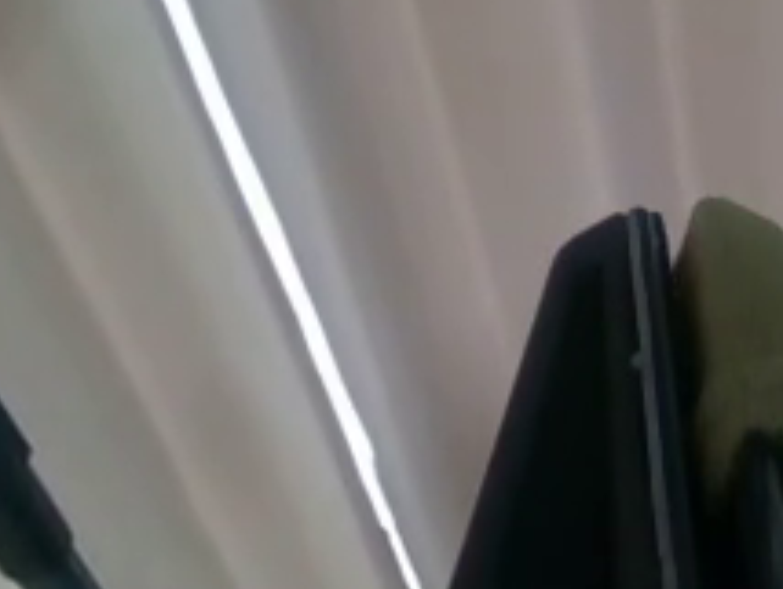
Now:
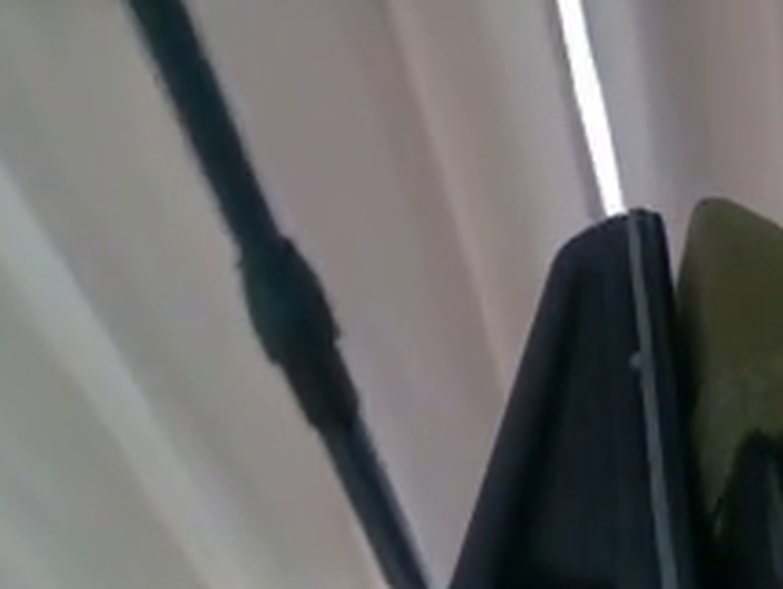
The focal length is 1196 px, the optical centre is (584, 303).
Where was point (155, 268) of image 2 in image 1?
out of view
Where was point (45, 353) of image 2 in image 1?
out of view
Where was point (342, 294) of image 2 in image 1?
out of view
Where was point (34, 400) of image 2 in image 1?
out of view
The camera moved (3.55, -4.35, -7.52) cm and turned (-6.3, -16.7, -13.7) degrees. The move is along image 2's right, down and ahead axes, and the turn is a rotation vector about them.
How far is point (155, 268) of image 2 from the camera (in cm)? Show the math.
In image 1: out of view, so can't triangulate
Depth by eye ≈ 90.2 cm
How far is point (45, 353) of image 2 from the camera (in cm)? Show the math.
In image 1: out of view, so can't triangulate
Depth by eye ≈ 100.6 cm
